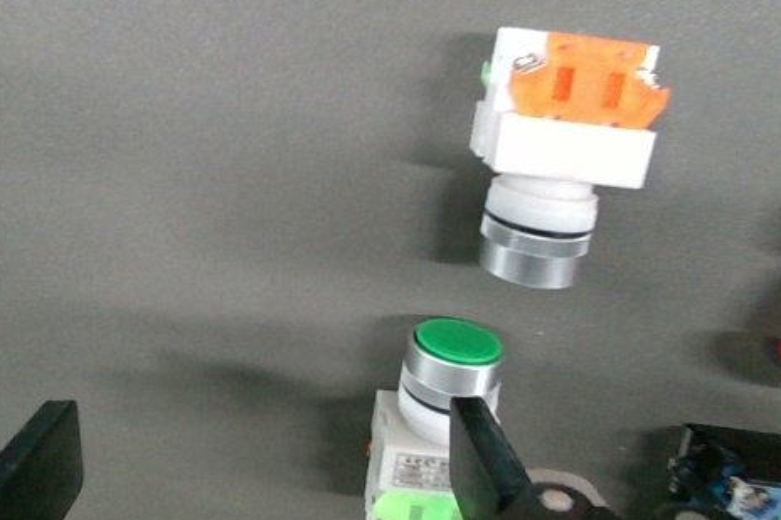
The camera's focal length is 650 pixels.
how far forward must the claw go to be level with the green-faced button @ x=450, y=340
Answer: 1.9 cm
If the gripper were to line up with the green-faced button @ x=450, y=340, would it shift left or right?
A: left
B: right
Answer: B
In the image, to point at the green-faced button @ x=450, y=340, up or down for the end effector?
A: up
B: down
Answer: A
